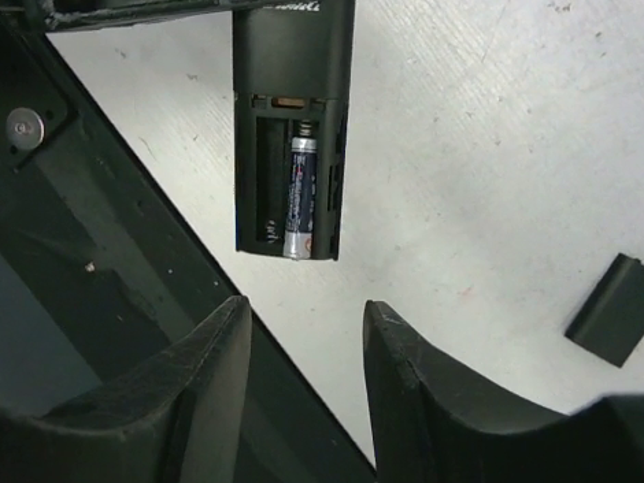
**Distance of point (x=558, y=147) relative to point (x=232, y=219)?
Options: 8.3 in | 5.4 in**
8.3 in

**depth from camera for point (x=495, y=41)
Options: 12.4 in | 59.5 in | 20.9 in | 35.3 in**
12.4 in

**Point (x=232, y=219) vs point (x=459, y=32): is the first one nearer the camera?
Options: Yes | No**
No

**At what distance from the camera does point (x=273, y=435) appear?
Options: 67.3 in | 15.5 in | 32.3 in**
15.5 in

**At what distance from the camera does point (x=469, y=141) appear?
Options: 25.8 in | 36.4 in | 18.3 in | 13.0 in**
13.0 in

